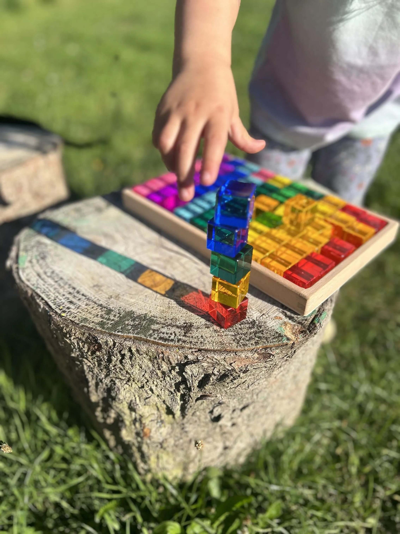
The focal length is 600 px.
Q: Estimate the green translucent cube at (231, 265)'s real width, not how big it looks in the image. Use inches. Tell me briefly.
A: roughly 0.7 in
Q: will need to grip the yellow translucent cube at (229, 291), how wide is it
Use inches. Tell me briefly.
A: About 0.6 in, judging by the image.
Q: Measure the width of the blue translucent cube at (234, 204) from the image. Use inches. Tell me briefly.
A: Best guess: 0.9 in.
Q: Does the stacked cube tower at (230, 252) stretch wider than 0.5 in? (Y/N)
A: Y
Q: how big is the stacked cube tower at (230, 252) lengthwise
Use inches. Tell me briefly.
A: Somewhere around 3.5 in.
